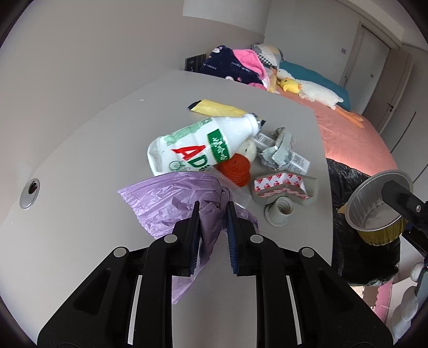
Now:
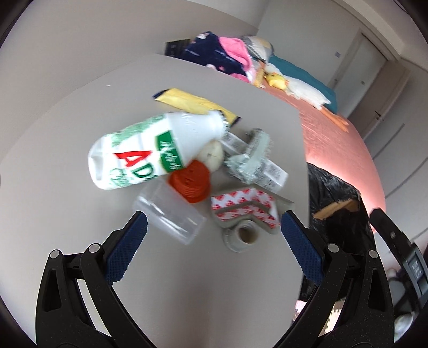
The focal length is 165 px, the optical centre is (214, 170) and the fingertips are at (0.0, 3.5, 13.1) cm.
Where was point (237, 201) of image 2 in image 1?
[272, 184]
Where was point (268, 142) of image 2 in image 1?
[291, 138]
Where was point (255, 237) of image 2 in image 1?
[290, 209]
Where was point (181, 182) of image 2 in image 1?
[229, 170]
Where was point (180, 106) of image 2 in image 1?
[214, 114]
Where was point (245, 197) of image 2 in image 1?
[279, 181]
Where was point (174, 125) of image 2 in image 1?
[221, 125]
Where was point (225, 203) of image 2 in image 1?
[264, 185]
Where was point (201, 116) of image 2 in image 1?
[239, 118]
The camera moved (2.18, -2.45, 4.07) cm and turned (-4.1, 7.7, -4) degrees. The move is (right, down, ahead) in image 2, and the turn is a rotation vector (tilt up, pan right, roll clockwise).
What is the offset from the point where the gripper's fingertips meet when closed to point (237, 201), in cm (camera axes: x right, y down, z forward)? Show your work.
Match in image 1: (272, 184)
Lens distortion: small
Corrected for the turn = (272, 184) rotated by (4.1, -7.7, 4) degrees = (247, 175)
Shift in y = 175 - 201 = -26 px
Pixels from centre = 175 - 170 = 5 px
Depth = (focal length * move down - pixels from centre * move ahead) / shift = (165 * (-2.45) - 5 * 4.07) / (-26) = (-404.25 - 20.35) / (-26) = -424.6 / (-26) = 16.3 cm
Right of the camera ~ 2.2 cm
Down from the camera ~ 3.2 cm
From the fingertips = (right, down, depth) - fingertips = (2.2, 3.2, 16.3) - (0.0, 3.5, 13.1) = (2.2, -0.3, 3.2) cm
Between the fingers? no
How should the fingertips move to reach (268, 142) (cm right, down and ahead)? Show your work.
Match in image 1: (291, 138)
Lens distortion: too large to triangulate
Depth ~ 20.4 cm
Right of the camera ~ 6.9 cm
Down from the camera ~ -3.7 cm
From the fingertips = (right, down, depth) - fingertips = (6.9, -3.7, 20.4) - (0.0, 3.5, 13.1) = (6.9, -7.2, 7.3) cm
Between the fingers? no
